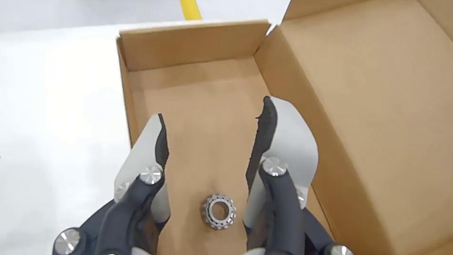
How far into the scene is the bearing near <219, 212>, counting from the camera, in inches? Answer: about 10 in
